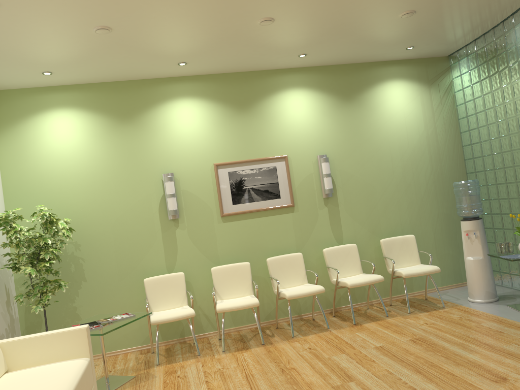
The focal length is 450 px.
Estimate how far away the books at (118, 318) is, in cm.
459.6
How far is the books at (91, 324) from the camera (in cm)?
437.4
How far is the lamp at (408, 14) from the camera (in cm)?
477.3
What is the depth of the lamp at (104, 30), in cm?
412.5
